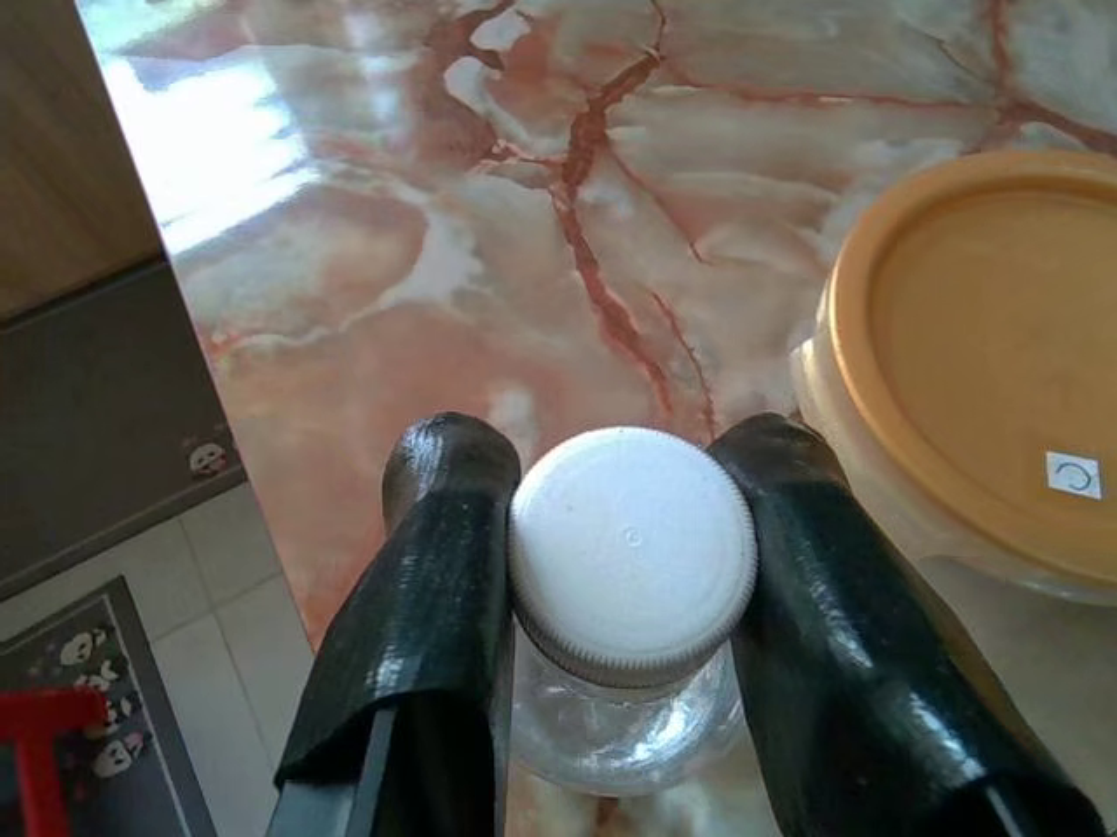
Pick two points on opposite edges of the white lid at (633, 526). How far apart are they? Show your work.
True size ≈ 2.9 cm
Edges: (633, 428), (633, 686)
Size in the image = 686 - 428 = 258 px
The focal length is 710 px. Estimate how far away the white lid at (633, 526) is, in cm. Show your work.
Distance = focal length × true size / size in the image = 710 × 2.9 / 258 = 8.0 cm
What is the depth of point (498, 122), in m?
0.293
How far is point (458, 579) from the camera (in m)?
0.064
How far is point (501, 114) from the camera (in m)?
0.295
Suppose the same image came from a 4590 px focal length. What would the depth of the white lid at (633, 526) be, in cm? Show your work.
Distance = focal length × true size / size in the image = 4590 × 2.9 / 258 = 51.6 cm
